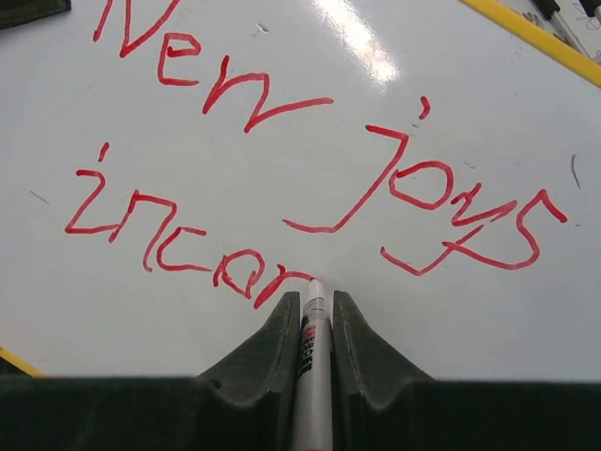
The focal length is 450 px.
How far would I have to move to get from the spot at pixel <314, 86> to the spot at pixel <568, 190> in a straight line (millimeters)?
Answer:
~104 mm.
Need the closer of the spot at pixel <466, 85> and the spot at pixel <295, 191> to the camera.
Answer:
The spot at pixel <466, 85>.
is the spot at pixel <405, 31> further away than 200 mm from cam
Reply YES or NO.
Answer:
NO.
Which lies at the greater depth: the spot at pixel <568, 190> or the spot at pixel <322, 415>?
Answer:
The spot at pixel <568, 190>.
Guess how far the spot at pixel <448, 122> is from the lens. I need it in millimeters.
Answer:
~167 mm.
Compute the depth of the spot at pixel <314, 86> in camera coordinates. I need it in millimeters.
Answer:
~176 mm.
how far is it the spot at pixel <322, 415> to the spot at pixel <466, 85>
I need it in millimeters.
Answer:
~132 mm.
